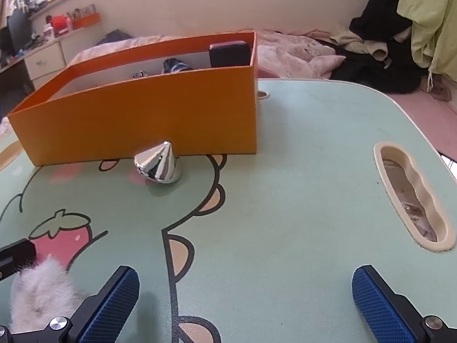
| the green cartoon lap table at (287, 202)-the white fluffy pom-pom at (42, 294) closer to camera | white fluffy pom-pom |
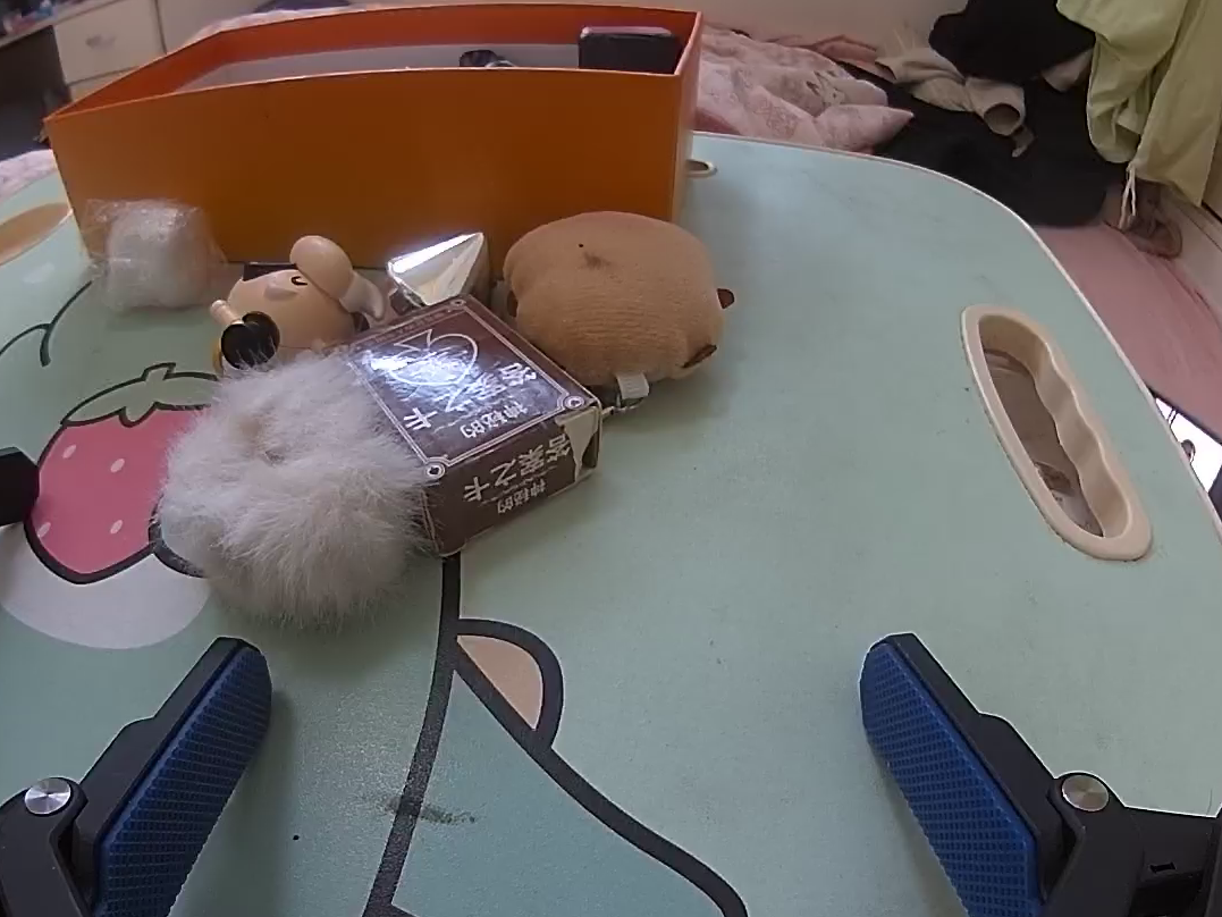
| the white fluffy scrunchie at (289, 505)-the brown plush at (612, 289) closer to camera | white fluffy scrunchie |
